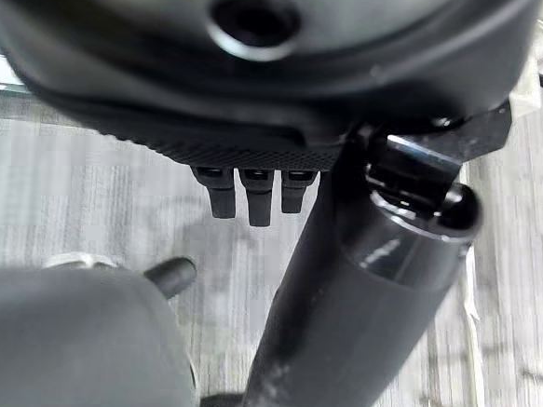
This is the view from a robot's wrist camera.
The distance from the camera to point <327, 197> is 3 inches.
The distance from the camera to point <71, 85> is 2 inches.
The distance from the camera to point <140, 185> is 22 inches.
